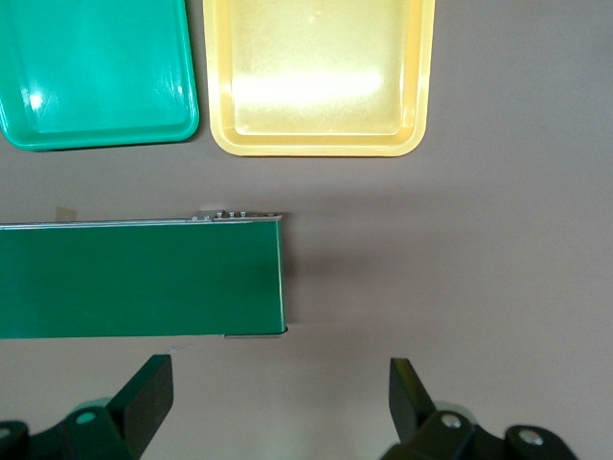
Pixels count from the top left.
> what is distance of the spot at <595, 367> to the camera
The spot at <595, 367> appears at a camera distance of 56.3 cm.
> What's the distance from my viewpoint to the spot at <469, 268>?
Looking through the camera, the spot at <469, 268> is about 52.6 cm away.
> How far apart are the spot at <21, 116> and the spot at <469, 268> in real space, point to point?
The actual distance between the spot at <21, 116> and the spot at <469, 268> is close to 63.6 cm.
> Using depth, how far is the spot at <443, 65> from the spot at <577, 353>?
The direct distance between the spot at <443, 65> and the spot at <577, 353> works out to 46.9 cm.
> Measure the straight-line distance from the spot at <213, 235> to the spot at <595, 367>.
The straight-line distance between the spot at <213, 235> and the spot at <595, 367> is 60.2 cm.
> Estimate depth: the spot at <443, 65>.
From the lens, the spot at <443, 65> is about 45.9 cm away.
